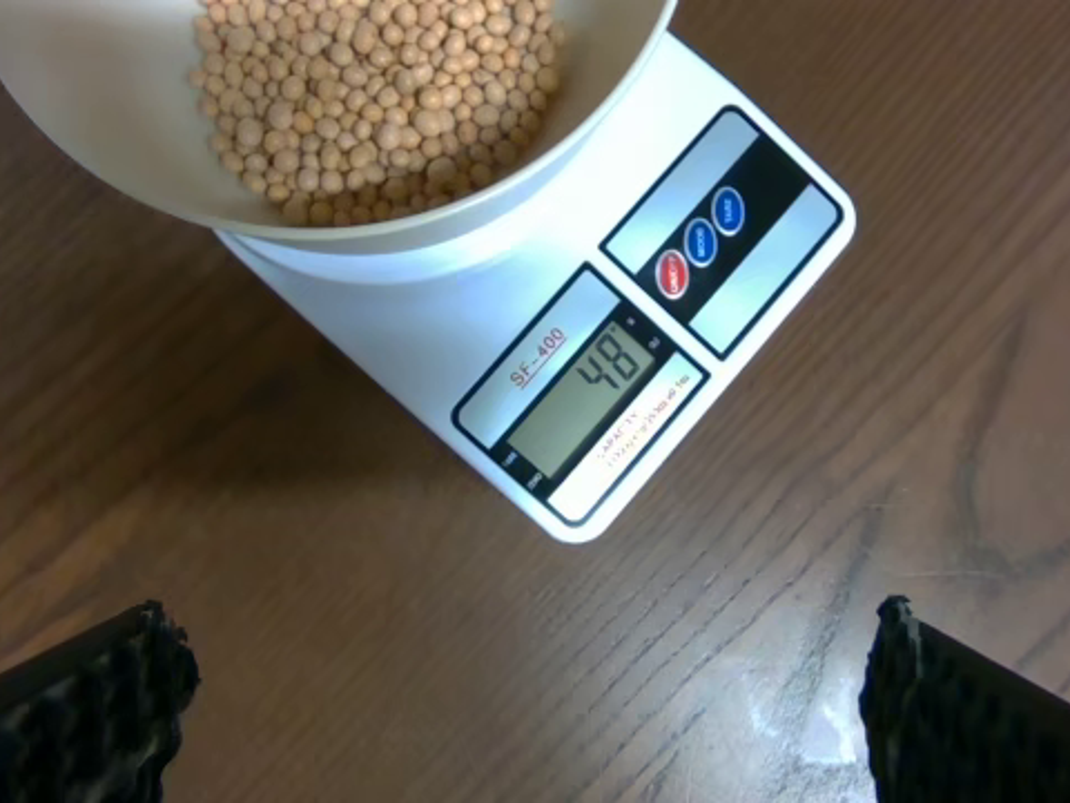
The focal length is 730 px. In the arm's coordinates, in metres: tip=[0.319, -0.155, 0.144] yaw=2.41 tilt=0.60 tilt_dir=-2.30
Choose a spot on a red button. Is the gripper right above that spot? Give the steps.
Red button: pixel (674, 275)
Where the gripper would land: (531, 564)
Error right in the image ≈ 0.046 m
Error up in the image ≈ 0.096 m
Image right, in the arm's axes = (cos(yaw), sin(yaw)) = (cos(2.41), sin(2.41)) = (-0.744, 0.668)
Image up, in the arm's axes = (-sin(yaw), cos(yaw)) = (-0.668, -0.744)
Move = error right · image right + error up · image up = 0.046 · (-0.744, 0.668) + 0.096 · (-0.668, -0.744) = (-0.098, -0.041) m
New position = tip + move = (0.319, -0.155) + (-0.098, -0.041) = (0.221, -0.196) m
Length of the move = √((-0.098)² + (-0.041)²) = 0.106 m
Lined up (within 0.02 m)? 0.106 ≥ 0.02, so no
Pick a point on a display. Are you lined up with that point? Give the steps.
Display: pixel (609, 369)
Where the gripper would land: (531, 564)
Error right in the image ≈ 0.025 m
Error up in the image ≈ 0.064 m
Image right, in the arm's axes = (cos(yaw), sin(yaw)) = (cos(2.41), sin(2.41)) = (-0.744, 0.668)
Image up, in the arm's axes = (-sin(yaw), cos(yaw)) = (-0.668, -0.744)
Move = error right · image right + error up · image up = 0.025 · (-0.744, 0.668) + 0.064 · (-0.668, -0.744) = (-0.061, -0.031) m
New position = tip + move = (0.319, -0.155) + (-0.061, -0.031) = (0.258, -0.186) m
Length of the move = √((-0.061)² + (-0.031)²) = 0.068 m
Lined up (within 0.02 m)? 0.068 ≥ 0.02, so no
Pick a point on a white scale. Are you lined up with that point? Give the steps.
White scale: pixel (560, 355)
Where the gripper would land: (531, 564)
Error right in the image ≈ 0.008 m
Error up in the image ≈ 0.068 m
Image right, in the arm's axes = (cos(yaw), sin(yaw)) = (cos(2.41), sin(2.41)) = (-0.744, 0.668)
Image up, in the arm's axes = (-sin(yaw), cos(yaw)) = (-0.668, -0.744)
Move = error right · image right + error up · image up = 0.008 · (-0.744, 0.668) + 0.068 · (-0.668, -0.744) = (-0.051, -0.045) m
New position = tip + move = (0.319, -0.155) + (-0.051, -0.045) = (0.268, -0.200) m
Length of the move = √((-0.051)² + (-0.045)²) = 0.068 m
Lined up (within 0.02 m)? 0.068 ≥ 0.02, so no
